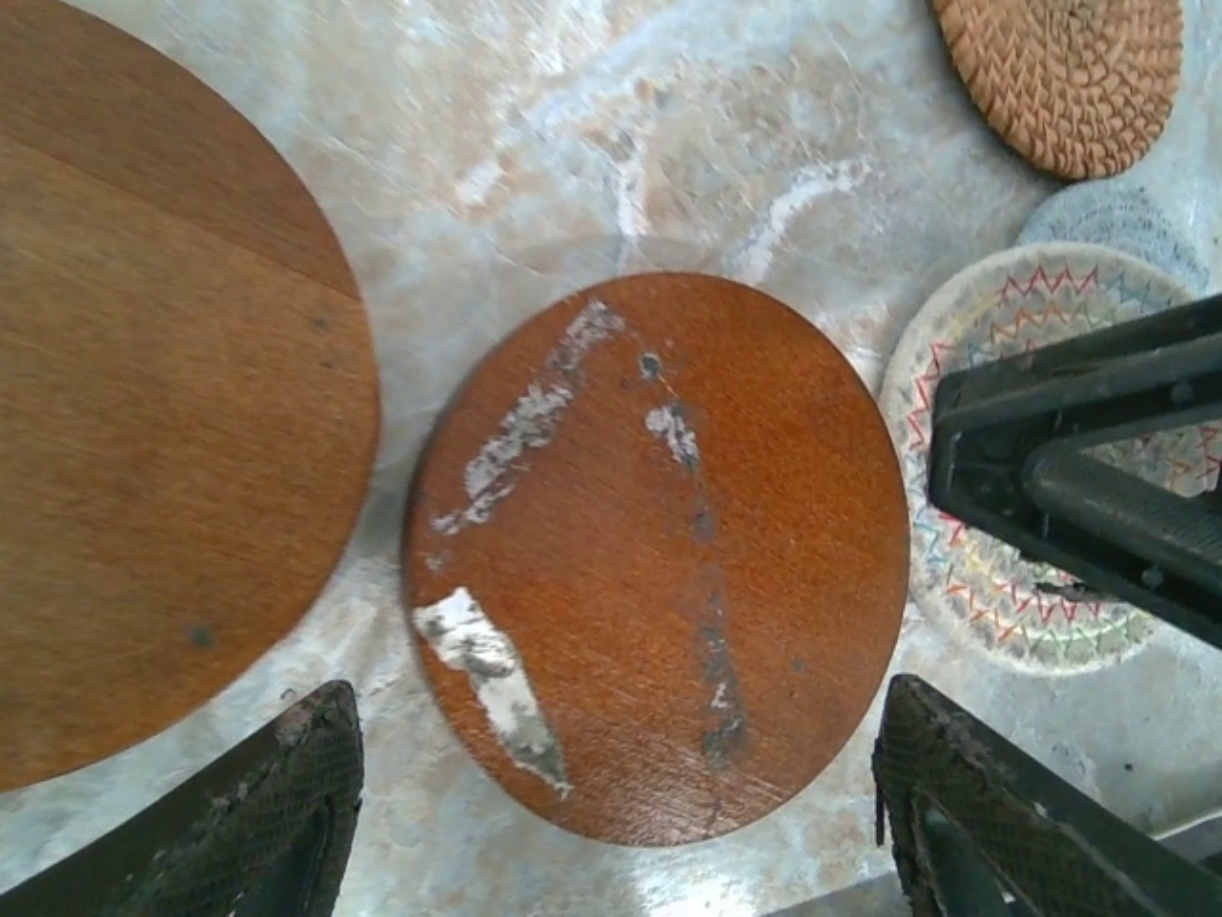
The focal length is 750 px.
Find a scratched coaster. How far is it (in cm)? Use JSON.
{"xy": [655, 554], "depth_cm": 13.9}
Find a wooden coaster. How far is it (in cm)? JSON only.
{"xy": [188, 383], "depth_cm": 10.7}
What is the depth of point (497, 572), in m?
0.126
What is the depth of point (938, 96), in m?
0.188
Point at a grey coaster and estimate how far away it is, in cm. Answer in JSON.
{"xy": [1114, 214], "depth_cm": 21.3}
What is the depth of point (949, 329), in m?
0.178
